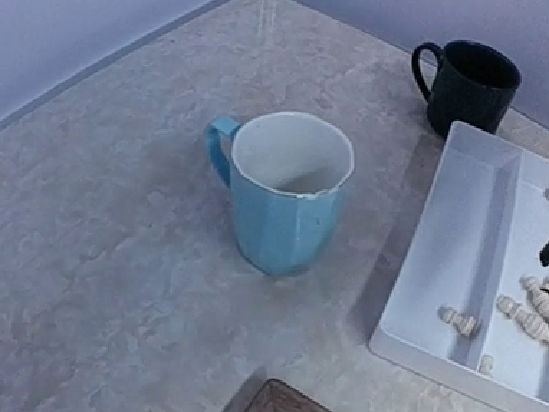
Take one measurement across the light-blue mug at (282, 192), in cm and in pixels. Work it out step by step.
Actual span ≈ 12.1 cm
Endpoints: (277, 114), (289, 273)
Apparent span = √((289 - 277)² + (273 - 114)²) = 159 px
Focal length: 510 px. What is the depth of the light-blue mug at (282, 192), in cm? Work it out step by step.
Distance from the camera = focal length · actual span / apparent span = 510 · 12.1 / 159 = 38.8 cm
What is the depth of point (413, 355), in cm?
33.5
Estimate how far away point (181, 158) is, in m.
0.49
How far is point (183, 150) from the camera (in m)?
0.49
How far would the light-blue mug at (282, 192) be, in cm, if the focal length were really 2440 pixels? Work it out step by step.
Distance from the camera = focal length · actual span / apparent span = 2440 · 12.1 / 159 = 185.7 cm
